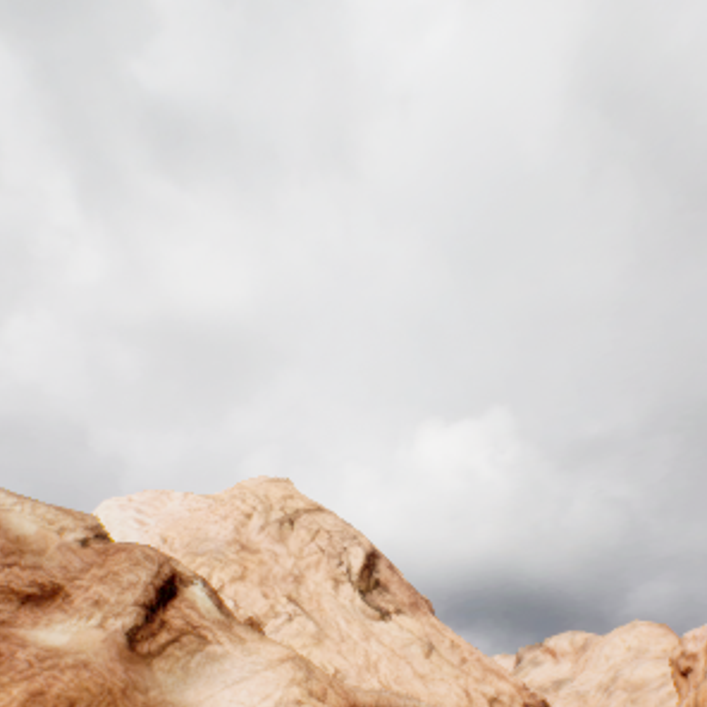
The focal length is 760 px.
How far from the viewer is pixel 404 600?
25.2 meters

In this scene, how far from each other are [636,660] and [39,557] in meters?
52.1

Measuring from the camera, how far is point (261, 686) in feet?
50.1

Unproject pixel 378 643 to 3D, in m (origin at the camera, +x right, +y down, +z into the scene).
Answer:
(0.77, 8.93, 21.89)

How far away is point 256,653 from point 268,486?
38.5 feet

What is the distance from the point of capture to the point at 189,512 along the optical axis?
28.6 metres

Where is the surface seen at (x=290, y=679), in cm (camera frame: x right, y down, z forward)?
(-137, 711, 1548)

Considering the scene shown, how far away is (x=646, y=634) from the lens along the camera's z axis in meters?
60.8

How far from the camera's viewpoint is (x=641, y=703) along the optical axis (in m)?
49.4

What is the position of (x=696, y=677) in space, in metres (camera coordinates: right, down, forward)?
(22.27, 21.06, 45.22)

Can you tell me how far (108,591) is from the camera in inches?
650

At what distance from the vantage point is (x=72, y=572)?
17.0 meters

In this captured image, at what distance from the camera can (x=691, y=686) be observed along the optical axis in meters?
45.6

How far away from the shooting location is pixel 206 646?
16.4 metres
